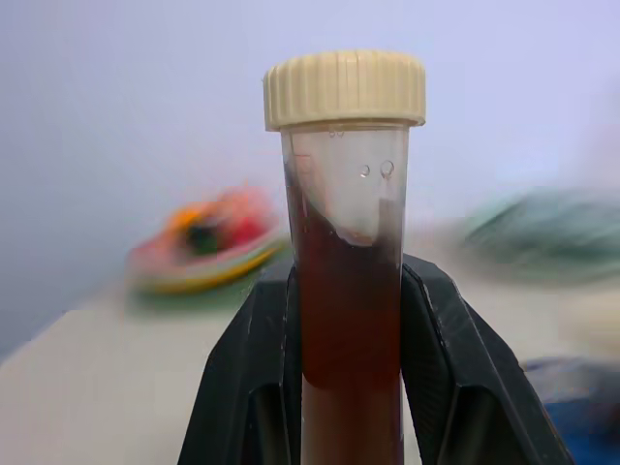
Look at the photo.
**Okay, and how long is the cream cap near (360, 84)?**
3.0 cm.

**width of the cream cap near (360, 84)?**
1.1 cm.

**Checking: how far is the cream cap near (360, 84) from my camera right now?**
6.6 cm.

